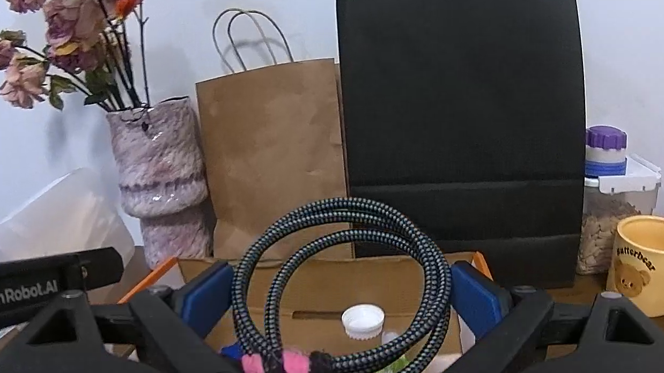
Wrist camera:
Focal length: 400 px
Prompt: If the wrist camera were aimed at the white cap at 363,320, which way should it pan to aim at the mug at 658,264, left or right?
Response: Right.

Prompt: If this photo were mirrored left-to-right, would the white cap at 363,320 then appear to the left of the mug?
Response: No.

